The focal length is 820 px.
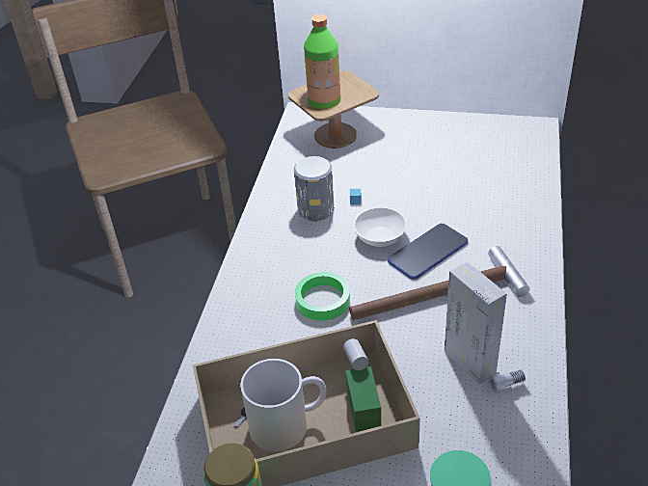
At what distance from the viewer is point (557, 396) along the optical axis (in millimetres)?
1279

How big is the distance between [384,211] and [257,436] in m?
0.56

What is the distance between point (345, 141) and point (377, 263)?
390mm

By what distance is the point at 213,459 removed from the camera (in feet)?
3.48

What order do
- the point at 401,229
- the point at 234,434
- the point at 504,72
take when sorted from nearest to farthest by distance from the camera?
1. the point at 234,434
2. the point at 401,229
3. the point at 504,72

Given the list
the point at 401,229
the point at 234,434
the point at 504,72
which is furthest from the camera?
the point at 504,72

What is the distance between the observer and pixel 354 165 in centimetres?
175.3

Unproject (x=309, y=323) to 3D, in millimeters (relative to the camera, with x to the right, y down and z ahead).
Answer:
(-26, 140, 1422)

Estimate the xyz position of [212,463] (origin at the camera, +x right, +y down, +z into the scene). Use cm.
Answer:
(-14.4, 28.4, 105.7)

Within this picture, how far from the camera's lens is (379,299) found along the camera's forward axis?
142.2 centimetres

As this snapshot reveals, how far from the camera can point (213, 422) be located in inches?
50.18

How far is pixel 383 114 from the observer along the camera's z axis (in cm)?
189.2

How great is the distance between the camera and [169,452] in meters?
1.24

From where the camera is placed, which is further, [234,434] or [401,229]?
[401,229]

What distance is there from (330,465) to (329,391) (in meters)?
0.14

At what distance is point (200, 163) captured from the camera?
8.157 ft

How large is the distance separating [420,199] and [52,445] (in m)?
1.32

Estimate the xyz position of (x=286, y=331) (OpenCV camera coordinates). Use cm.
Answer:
(-6.4, 15.2, 141.2)

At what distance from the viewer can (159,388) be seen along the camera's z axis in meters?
2.42

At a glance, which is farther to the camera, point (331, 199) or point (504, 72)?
point (504, 72)

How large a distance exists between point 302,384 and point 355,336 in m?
0.15

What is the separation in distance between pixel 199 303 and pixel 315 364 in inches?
54.64

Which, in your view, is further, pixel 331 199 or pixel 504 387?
pixel 331 199
